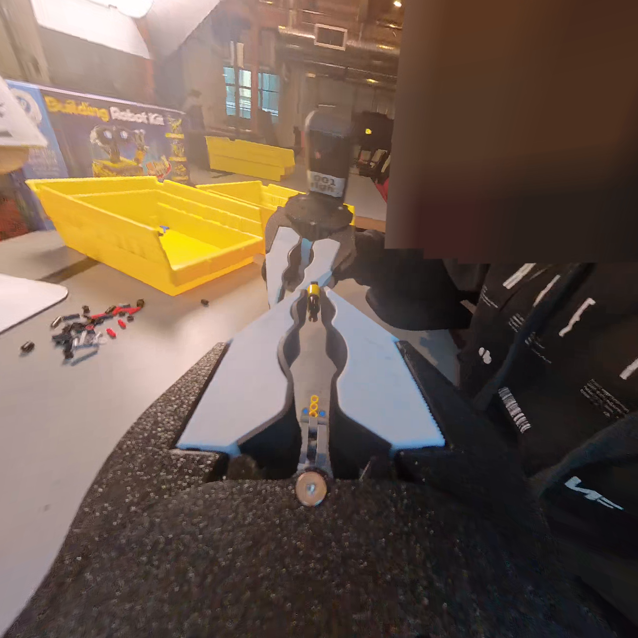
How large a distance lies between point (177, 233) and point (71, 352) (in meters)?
0.393

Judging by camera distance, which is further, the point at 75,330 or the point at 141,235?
the point at 141,235

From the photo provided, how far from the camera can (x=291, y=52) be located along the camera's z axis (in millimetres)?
4665

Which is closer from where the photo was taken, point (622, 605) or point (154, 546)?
point (154, 546)

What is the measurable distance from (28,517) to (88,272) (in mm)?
357

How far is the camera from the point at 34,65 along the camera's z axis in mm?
440

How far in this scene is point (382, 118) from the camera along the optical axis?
4353mm

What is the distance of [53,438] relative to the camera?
210 mm

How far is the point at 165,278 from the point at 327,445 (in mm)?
310

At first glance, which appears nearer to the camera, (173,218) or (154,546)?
(154,546)

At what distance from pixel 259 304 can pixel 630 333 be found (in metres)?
0.379

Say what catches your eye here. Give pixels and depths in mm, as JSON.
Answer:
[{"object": "printed kit box", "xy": [114, 138], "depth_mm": 527}, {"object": "open yellow bin", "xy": [152, 231], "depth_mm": 328}, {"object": "small black-and-yellow pin", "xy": [313, 299], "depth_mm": 148}, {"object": "grey table", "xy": [138, 397], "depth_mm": 251}]

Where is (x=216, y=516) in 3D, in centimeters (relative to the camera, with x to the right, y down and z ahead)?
(-1.8, 3.5, 4.8)

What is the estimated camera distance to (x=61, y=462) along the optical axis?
197 millimetres

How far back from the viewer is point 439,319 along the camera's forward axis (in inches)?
16.85

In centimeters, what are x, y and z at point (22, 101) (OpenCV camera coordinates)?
(-46.2, -33.8, 41.7)

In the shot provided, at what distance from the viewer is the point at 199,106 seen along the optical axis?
110.54 inches

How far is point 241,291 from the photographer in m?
0.438
